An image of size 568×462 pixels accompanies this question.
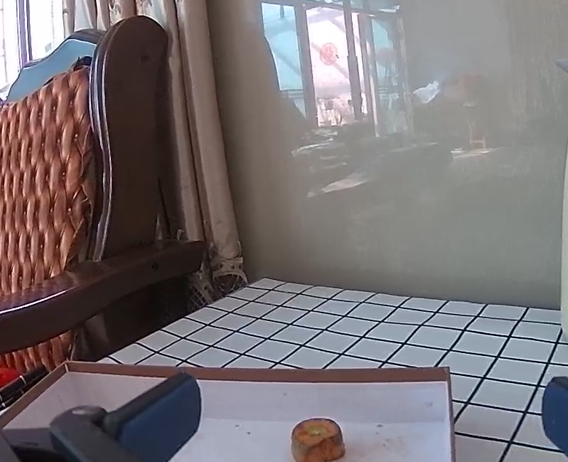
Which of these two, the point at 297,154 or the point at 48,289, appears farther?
the point at 297,154

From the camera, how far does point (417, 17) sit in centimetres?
55.2

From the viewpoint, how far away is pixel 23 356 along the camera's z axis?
0.809 metres

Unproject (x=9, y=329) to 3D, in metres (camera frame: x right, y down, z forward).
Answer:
(-0.303, 0.101, 0.517)

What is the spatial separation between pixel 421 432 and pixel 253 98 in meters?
0.527

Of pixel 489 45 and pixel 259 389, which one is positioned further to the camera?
pixel 489 45

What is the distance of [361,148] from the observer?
0.638 meters

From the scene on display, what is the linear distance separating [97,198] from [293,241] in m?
0.280

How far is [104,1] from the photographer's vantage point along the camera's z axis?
2.551 feet

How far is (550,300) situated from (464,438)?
0.866 ft

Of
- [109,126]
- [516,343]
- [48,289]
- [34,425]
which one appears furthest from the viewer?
[109,126]

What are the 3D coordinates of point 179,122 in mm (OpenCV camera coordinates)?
(-153, -155, 748)

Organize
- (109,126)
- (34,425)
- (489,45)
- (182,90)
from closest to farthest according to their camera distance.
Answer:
1. (34,425)
2. (489,45)
3. (109,126)
4. (182,90)

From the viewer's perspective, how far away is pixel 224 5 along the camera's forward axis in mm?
727

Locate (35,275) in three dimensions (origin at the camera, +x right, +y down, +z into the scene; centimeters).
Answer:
(-38.7, 6.4, 75.6)

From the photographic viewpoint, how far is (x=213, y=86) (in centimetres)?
73.8

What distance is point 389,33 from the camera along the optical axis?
1.902 feet

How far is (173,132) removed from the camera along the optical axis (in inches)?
29.60

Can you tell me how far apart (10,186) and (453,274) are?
75.0cm

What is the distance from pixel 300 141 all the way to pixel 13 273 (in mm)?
537

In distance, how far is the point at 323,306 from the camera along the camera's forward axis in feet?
2.005

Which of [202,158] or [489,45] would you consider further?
[202,158]

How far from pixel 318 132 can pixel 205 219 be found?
0.217 meters
